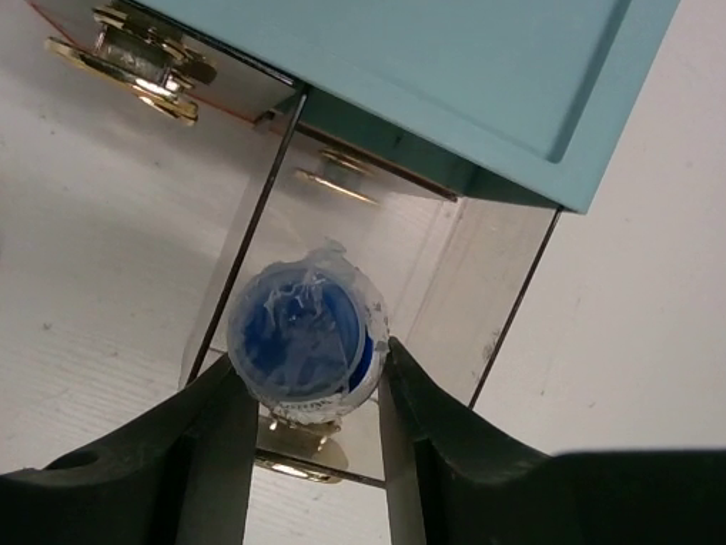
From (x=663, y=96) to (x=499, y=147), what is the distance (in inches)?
9.43

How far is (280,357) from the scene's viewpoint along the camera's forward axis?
0.12 metres

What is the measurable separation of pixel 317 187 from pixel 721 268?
0.26 metres

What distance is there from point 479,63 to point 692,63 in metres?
0.26

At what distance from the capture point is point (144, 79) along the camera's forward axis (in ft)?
0.46

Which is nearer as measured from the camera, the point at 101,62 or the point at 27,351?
the point at 101,62

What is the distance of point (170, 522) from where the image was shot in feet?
0.22

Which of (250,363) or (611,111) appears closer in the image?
(250,363)

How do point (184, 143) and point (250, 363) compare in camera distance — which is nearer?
point (250, 363)

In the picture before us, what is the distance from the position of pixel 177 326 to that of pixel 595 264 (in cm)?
23.6

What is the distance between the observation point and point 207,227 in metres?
0.27

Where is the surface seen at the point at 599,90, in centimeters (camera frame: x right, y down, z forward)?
(6.0, -4.6, 14.5)

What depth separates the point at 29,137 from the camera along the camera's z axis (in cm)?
23.7

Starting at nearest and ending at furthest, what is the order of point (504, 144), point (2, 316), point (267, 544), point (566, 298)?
point (504, 144) → point (2, 316) → point (267, 544) → point (566, 298)

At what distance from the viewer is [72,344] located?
0.26m

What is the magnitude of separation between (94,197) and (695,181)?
333mm

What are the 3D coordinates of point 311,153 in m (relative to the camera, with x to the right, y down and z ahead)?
(-0.025, -0.057, 0.271)

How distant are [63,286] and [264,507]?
0.509 feet

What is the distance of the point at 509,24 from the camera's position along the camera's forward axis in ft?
0.45

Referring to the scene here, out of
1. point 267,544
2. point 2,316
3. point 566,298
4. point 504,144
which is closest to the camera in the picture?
point 504,144

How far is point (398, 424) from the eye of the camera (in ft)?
0.32

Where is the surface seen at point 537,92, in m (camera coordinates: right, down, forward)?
(0.043, -0.045, 0.142)

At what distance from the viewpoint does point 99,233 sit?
252 mm
